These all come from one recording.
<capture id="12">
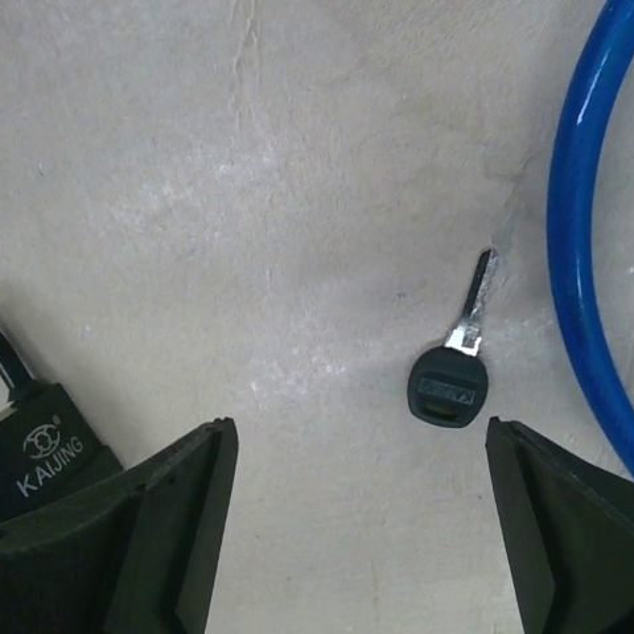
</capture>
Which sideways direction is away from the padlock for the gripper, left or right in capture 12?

Right

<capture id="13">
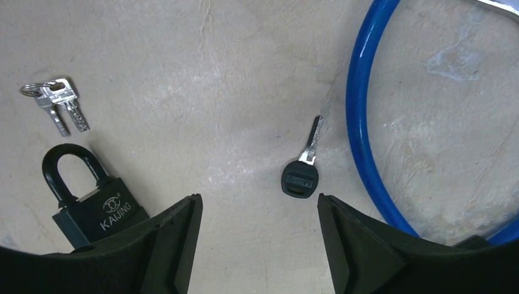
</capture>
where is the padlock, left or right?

Left

